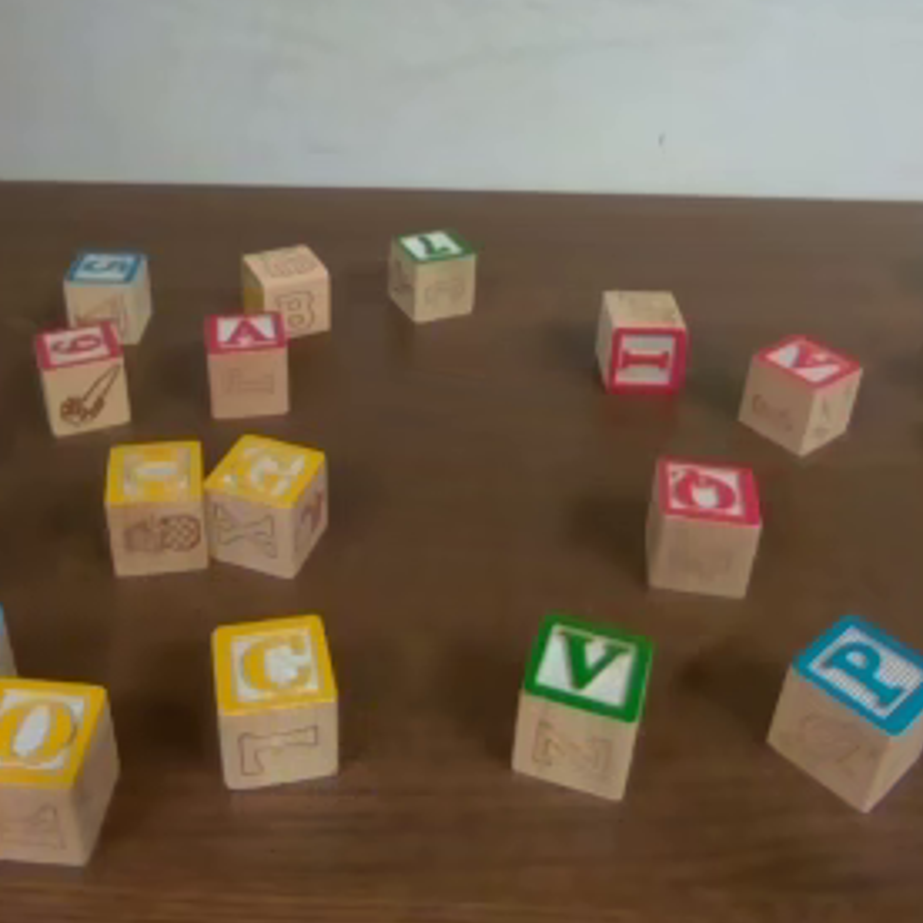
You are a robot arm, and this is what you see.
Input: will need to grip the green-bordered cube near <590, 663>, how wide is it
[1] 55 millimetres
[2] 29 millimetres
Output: 2
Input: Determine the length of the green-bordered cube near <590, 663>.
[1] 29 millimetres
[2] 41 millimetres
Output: 2
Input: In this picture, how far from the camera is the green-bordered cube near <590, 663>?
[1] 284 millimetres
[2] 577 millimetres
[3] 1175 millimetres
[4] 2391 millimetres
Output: 1
